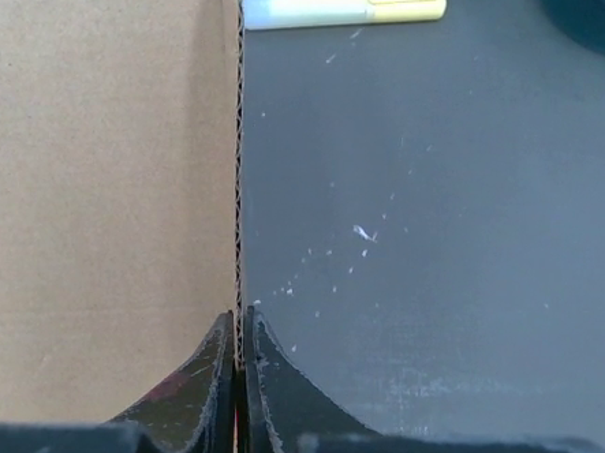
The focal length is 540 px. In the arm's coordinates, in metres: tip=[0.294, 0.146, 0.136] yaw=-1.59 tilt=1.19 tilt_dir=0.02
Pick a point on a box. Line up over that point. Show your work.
Box: at (29, 79)
Going straight down, the gripper lands at: (266, 369)
Gap right in the picture ~ -0.081 m
Gap up in the picture ~ 0.092 m
Picture right, in the arm's axes = (cos(yaw), sin(yaw)) = (cos(-1.59), sin(-1.59)) = (-0.019, -1.000)
Picture up, in the arm's axes = (-sin(yaw), cos(yaw)) = (1.000, -0.019)
Move = gap right * picture right + gap up * picture up = -0.081 * (-0.019, -1.000) + 0.092 * (1.000, -0.019) = (0.094, 0.079) m
Goal = tip + move = (0.294, 0.146) + (0.094, 0.079) = (0.388, 0.225) m
Length of the move = sqrt(0.094**2 + 0.079**2) = 0.123 m
Lined up before moving (within 0.02 m)? 0.123 >= 0.02, so no
